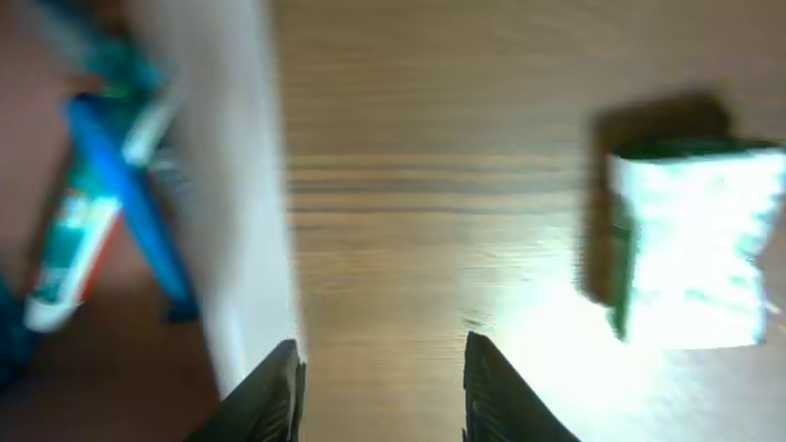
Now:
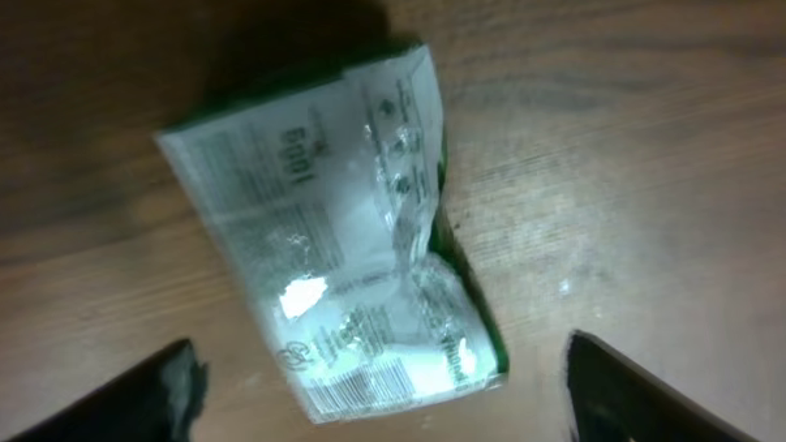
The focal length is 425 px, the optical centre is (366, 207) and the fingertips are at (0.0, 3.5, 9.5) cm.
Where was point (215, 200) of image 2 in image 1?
[656, 201]
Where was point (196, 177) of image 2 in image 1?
[651, 187]
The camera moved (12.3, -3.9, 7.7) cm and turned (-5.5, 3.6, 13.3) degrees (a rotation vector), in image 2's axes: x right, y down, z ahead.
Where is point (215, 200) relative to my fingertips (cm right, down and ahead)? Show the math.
Same point in image 1: (656, 201)
Lens distortion: small
Corrected for the turn = (656, 201) rotated by (5.5, -3.6, -13.3) degrees = (609, 99)
Shift in x = 609 - 215 = 394 px
Pixels from centre = 609 - 366 = 243 px
Depth = (focal length * move right - pixels from centre * move ahead) / shift = (425 * 12.3 - 243 * 7.7) / 394 = (5227.5 - 1871.1) / 394 = 3356.4 / 394 = 8.5 cm
Right of the camera = (x - centre x) * depth / focal length = (215 - 366) * 8.5 / 425 = -3.0 cm
Down from the camera = (y - centre y) * depth / focal length = (200 - 207) * 8.5 / 425 = -0.1 cm
From the fingertips = (right, down, depth) - fingertips = (-3.0, -0.1, 8.5) - (0.0, 3.5, 9.5) = (-3.0, -3.6, -1.0) cm
Between the fingers? no
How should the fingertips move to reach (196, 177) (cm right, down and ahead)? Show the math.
Same point in image 1: (651, 187)
Lens distortion: small
Corrected for the turn = (651, 187) rotated by (5.5, -3.6, -13.3) degrees = (602, 87)
Shift in x = 602 - 196 = 406 px
Pixels from centre = 602 - 366 = 236 px
Depth = (focal length * move right - pixels from centre * move ahead) / shift = (425 * 12.3 - 236 * 7.7) / 406 = (5227.5 - 1817.2) / 406 = 3410.3 / 406 = 8.4 cm
Right of the camera = (x - centre x) * depth / focal length = (196 - 366) * 8.4 / 425 = -3.4 cm
Down from the camera = (y - centre y) * depth / focal length = (177 - 207) * 8.4 / 425 = -0.6 cm
From the fingertips = (right, down, depth) - fingertips = (-3.4, -0.6, 8.4) - (0.0, 3.5, 9.5) = (-3.4, -4.1, -1.1) cm
Between the fingers? no
